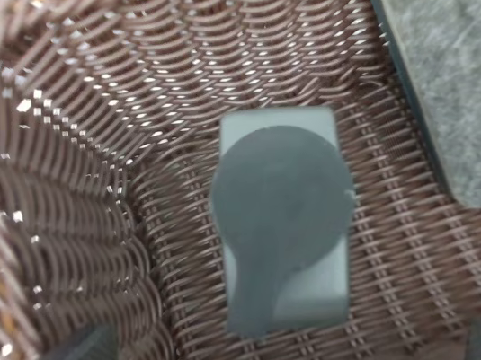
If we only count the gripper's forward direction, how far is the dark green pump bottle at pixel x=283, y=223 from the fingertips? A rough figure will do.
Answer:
Approximately 1 cm.
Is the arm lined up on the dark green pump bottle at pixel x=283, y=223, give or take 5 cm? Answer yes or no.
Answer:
Yes.
